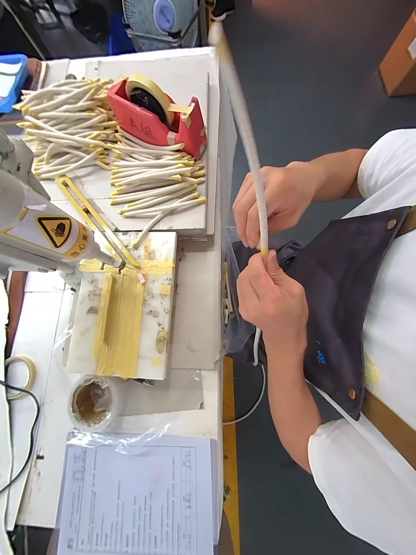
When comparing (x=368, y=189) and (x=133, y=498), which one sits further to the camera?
(x=133, y=498)

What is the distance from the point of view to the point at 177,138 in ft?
1.307

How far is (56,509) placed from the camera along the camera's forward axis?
1.217 feet

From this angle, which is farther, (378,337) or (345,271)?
(345,271)

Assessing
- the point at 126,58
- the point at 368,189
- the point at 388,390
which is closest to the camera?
the point at 388,390

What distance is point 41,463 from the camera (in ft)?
1.277

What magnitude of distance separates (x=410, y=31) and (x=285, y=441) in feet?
7.184

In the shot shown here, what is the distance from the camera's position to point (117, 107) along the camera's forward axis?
1.315ft

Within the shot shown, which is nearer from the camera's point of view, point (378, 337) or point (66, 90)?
point (378, 337)

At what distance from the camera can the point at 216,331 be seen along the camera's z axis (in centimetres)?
42.5

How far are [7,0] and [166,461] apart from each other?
2235 mm

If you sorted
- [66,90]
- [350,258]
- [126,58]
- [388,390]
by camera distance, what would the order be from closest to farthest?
[388,390] → [350,258] → [66,90] → [126,58]

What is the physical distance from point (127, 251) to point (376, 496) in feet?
1.620

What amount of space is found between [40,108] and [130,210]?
0.310 m

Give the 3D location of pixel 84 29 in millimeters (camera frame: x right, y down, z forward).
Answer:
(-839, -1676, 1281)

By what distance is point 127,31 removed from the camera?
41.24 inches

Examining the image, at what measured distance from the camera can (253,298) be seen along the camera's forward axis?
23.1 cm

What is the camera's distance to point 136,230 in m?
0.422

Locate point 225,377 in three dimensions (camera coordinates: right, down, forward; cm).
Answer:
(9.6, 56.2, 105.9)

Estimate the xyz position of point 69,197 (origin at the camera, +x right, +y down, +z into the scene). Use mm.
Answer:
(-326, -187, 444)

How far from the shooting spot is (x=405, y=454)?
0.175m

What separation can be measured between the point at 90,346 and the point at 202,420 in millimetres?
269

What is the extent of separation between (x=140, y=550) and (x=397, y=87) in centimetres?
237.8
